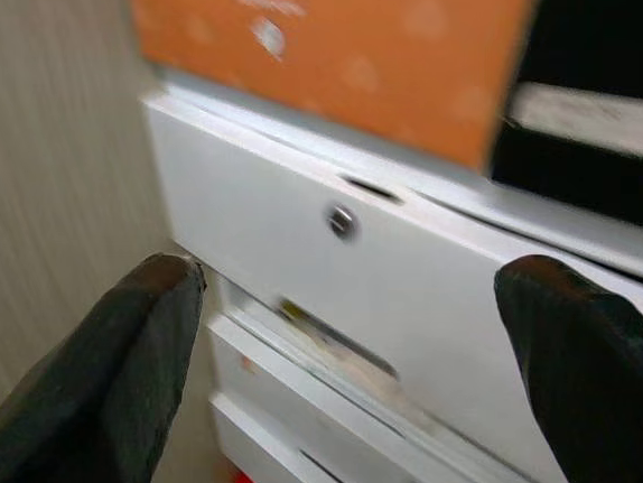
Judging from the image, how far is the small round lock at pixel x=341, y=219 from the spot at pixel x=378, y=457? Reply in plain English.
The distance is about 258 mm.
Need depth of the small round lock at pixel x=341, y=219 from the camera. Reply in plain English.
Depth: 260 mm.
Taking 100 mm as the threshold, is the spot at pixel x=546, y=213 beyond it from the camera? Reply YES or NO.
YES
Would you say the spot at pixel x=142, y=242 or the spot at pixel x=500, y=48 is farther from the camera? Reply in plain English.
That's the spot at pixel x=142, y=242.
